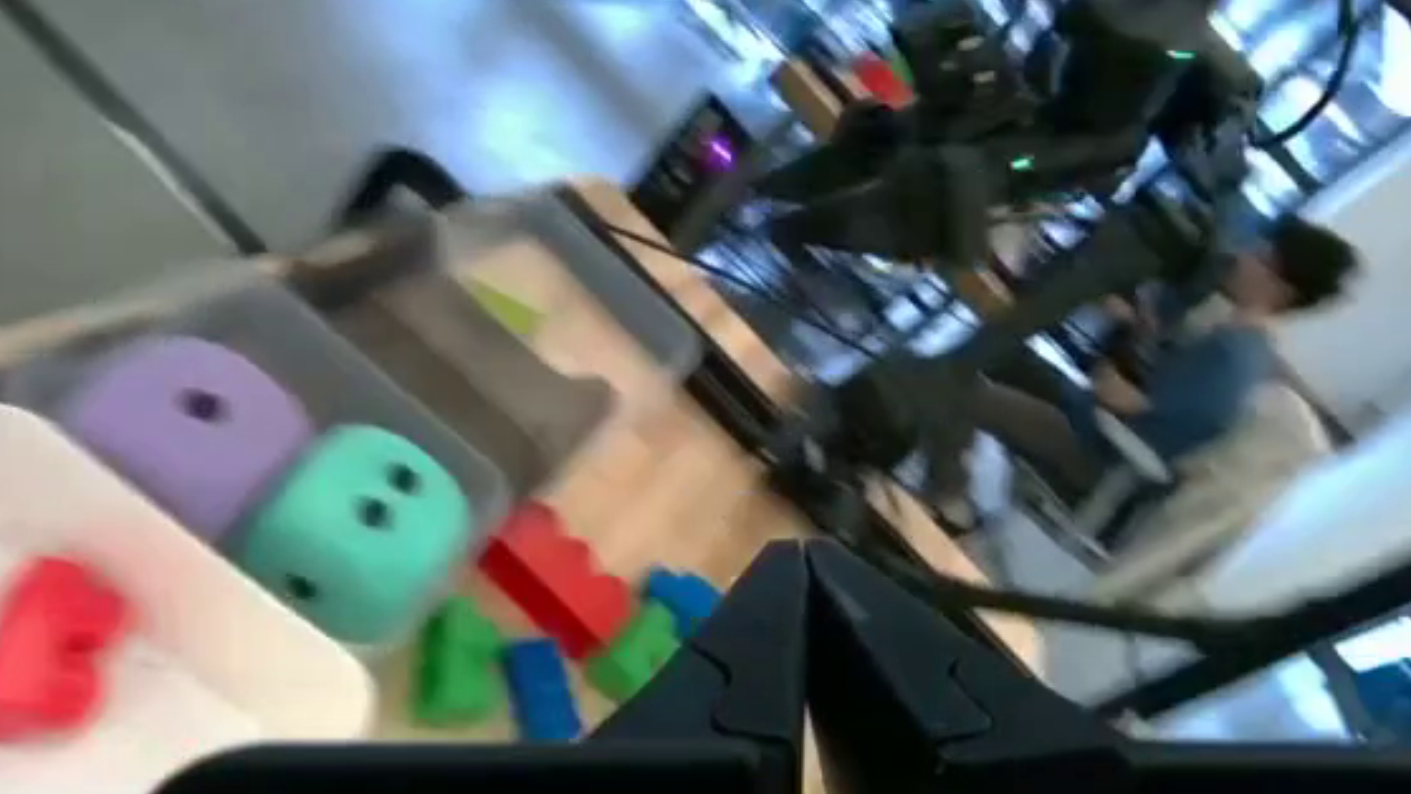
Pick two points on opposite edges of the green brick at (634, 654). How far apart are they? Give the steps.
Physical span ≈ 6.5 cm
Edges: (598, 690), (671, 620)
Span in pixels = √((671 - 598)² + (690 - 620)²) = 101 px
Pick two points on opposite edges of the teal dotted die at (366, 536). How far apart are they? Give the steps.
Physical span ≈ 8.2 cm
Edges: (289, 477), (434, 588)
Span in pixels = √((434 - 289)² + (588 - 477)²) = 183 px
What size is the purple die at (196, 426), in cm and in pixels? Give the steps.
Physical span ≈ 8.3 cm
Edges: (108, 356), (268, 484)
Span in pixels = √((268 - 108)² + (484 - 356)²) = 205 px
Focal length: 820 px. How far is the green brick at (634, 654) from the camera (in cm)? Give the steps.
Distance = focal length × physical span / span in pixels = 820 × 6.5 / 101 = 52.8 cm
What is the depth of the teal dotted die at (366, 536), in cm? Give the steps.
Distance = focal length × physical span / span in pixels = 820 × 8.2 / 183 = 36.7 cm
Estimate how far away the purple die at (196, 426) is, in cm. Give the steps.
Distance = focal length × physical span / span in pixels = 820 × 8.3 / 205 = 33.2 cm
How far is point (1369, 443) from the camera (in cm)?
402.5
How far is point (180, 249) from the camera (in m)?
1.545
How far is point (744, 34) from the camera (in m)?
4.129
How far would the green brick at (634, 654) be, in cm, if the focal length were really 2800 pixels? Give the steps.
Distance = focal length × physical span / span in pixels = 2800 × 6.5 / 101 = 180.2 cm
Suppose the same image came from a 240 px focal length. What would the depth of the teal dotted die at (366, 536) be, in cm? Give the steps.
Distance = focal length × physical span / span in pixels = 240 × 8.2 / 183 = 10.8 cm
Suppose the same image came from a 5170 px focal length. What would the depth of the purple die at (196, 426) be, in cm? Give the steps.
Distance = focal length × physical span / span in pixels = 5170 × 8.3 / 205 = 209.3 cm
